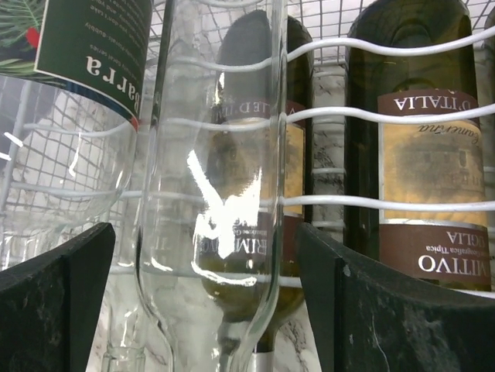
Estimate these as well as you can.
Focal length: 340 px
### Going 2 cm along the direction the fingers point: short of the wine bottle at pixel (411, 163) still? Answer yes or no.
yes

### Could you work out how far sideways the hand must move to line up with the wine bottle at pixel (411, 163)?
Something like 10.8 cm to the right.

